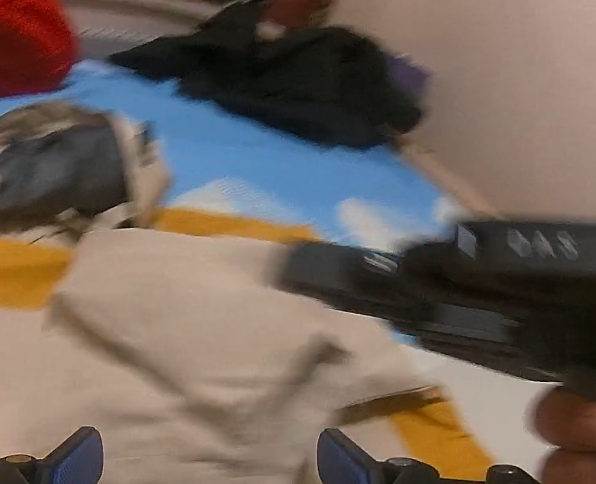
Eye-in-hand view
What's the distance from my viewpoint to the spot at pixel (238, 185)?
Approximately 0.68 metres.
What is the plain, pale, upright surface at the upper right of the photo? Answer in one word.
Wall
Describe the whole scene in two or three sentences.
Several pieces of cloth and clothing lie on a surface covered in blue, white and yellow, with a pale wall behind. A large beige cloth is in the middle, a dark cloth is near the back, and something bright red is at the upper left. A blurry black device reaches in from the right, with what look like fingertips below it, and two gripper tips show at the bottom edge.
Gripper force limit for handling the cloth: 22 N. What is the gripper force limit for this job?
The gripper force limit is 22 N.
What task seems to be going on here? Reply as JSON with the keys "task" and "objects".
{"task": "handling or sorting clothes", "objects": ["beige cloth", "dark cloth"]}
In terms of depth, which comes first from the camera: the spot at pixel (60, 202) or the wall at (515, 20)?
The spot at pixel (60, 202).
